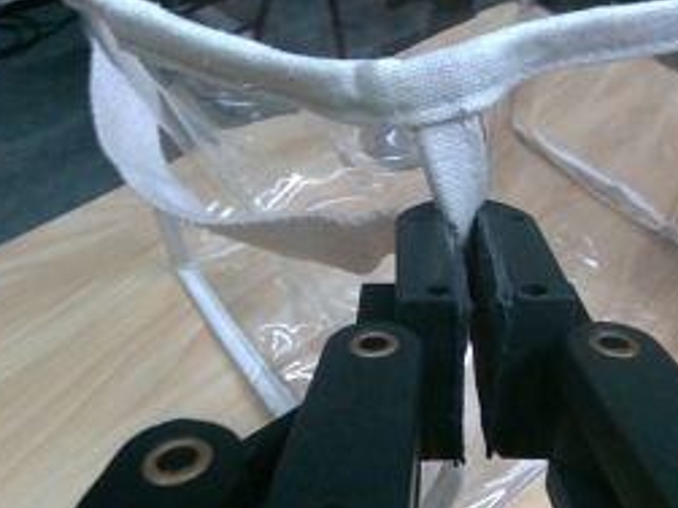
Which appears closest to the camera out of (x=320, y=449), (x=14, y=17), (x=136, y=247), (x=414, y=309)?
(x=320, y=449)

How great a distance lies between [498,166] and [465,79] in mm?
310

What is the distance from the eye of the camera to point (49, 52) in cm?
166.8

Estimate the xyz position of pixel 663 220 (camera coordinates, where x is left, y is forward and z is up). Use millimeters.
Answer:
(-201, 342, 21)

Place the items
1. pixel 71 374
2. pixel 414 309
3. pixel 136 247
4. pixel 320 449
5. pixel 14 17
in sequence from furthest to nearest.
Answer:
pixel 14 17
pixel 136 247
pixel 71 374
pixel 414 309
pixel 320 449

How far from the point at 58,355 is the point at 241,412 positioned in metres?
0.099

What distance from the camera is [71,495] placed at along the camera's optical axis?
261mm

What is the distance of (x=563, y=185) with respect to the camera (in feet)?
1.217

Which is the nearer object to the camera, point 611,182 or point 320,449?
point 320,449

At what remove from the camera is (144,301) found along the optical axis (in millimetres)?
326

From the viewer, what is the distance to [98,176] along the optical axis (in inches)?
52.47

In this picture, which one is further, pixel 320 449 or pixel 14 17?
pixel 14 17

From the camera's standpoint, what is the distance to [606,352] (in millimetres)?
69

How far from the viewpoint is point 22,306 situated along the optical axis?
32.7 centimetres

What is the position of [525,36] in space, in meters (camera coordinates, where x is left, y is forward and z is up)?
(-0.030, 0.089, 0.034)

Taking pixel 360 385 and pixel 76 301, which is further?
pixel 76 301

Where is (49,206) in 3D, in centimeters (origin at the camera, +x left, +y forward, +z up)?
(58.9, 127.5, 9.9)

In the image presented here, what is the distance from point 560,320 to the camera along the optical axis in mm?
76

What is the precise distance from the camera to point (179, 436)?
63 mm

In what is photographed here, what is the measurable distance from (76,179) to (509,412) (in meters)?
1.391

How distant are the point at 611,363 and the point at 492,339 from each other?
18mm

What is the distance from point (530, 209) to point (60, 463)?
0.922 ft

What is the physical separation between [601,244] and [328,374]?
31.2 cm
